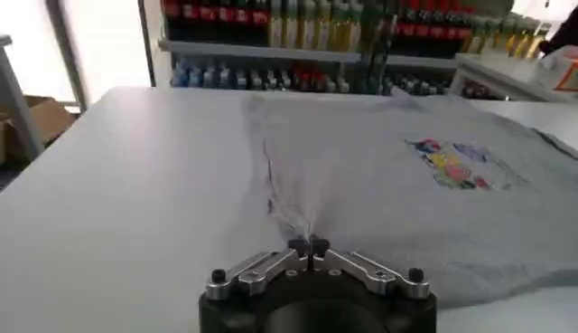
If I drew a straight line from the surface at (x=153, y=123) to the surface at (x=298, y=148), how long would it be? Reply in plain English.
Around 241 mm.
From this vantage point, how far off is the surface at (x=545, y=63)? Reply in plain English.
That's 976 mm.
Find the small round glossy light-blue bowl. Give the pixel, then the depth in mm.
I can't find the small round glossy light-blue bowl in this picture.
Locate the shirt and estimate the distance from the camera (mm).
(x=388, y=171), 414 mm
